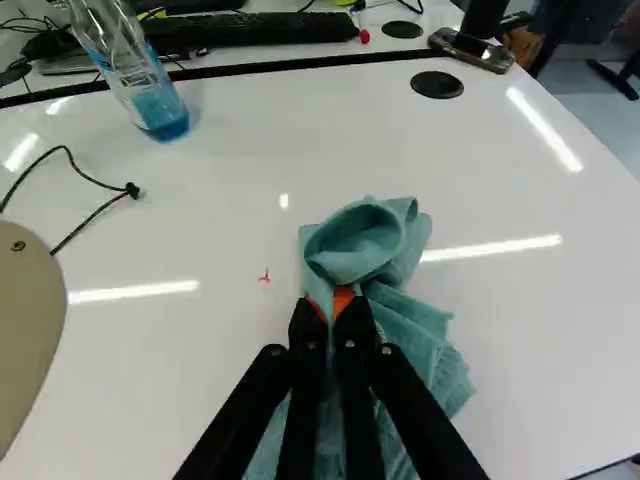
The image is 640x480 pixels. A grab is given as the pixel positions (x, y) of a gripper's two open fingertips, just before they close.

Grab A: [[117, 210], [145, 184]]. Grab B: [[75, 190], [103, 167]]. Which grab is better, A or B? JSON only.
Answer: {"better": "B", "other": "off_balance"}

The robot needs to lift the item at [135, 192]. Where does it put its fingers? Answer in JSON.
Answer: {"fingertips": [[80, 188], [101, 172]]}

